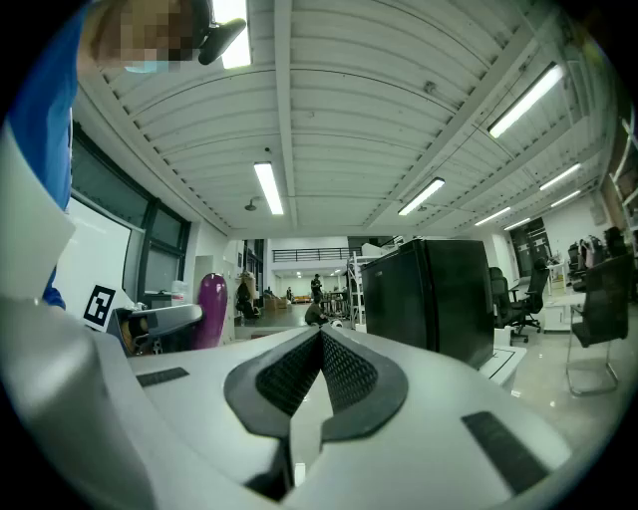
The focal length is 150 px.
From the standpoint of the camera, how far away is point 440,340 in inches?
12.69

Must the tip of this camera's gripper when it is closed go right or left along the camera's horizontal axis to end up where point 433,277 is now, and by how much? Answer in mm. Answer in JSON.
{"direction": "right", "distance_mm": 305}

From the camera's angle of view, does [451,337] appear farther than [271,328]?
No

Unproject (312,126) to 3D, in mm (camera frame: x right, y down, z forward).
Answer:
(-115, -1472, 1417)

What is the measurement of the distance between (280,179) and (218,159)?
3.245 feet

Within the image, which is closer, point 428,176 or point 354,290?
point 428,176

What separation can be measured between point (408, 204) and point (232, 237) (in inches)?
170.99

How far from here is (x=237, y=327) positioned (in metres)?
3.181

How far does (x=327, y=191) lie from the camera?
2709 millimetres

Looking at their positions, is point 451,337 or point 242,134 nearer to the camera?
point 451,337

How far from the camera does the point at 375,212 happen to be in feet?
11.453

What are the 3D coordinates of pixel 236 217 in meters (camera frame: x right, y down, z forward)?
(-2.086, -0.887, 3.320)

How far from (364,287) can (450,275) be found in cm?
40.3

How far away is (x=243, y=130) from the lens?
52.84 inches

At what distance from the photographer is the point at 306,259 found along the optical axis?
5540 millimetres

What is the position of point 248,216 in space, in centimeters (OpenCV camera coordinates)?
(-176.3, -89.5, 333.0)

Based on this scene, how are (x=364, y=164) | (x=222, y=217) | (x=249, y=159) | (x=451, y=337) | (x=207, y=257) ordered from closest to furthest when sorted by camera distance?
(x=451, y=337), (x=249, y=159), (x=364, y=164), (x=207, y=257), (x=222, y=217)

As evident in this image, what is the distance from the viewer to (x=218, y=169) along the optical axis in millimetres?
1838

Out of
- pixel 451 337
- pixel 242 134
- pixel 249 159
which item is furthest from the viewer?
pixel 249 159

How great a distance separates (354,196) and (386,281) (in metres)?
2.594

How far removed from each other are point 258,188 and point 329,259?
148.27 inches

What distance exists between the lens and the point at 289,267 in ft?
17.616

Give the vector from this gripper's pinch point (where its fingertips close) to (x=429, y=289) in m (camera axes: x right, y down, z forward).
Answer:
(0.290, 0.041, 0.239)

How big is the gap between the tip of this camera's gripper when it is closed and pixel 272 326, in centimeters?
411.5

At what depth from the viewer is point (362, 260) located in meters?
3.914

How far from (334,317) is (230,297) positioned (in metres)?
2.703

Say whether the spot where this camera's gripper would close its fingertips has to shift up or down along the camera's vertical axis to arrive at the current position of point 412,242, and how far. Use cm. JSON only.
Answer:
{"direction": "up", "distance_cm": 8.5}
